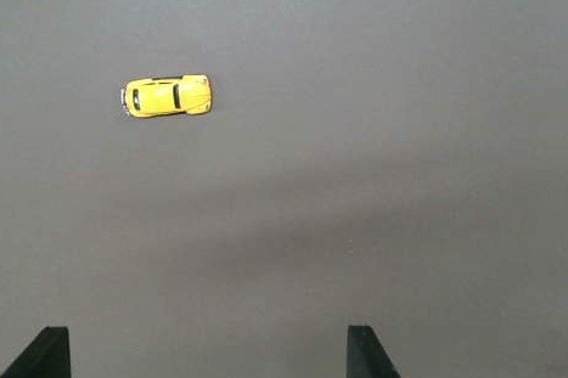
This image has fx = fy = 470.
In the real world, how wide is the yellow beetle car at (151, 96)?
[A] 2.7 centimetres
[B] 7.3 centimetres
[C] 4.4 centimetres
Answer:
C
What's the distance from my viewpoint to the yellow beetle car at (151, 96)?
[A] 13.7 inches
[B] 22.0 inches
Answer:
B
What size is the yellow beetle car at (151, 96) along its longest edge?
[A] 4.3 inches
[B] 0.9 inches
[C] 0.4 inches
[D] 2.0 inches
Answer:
A
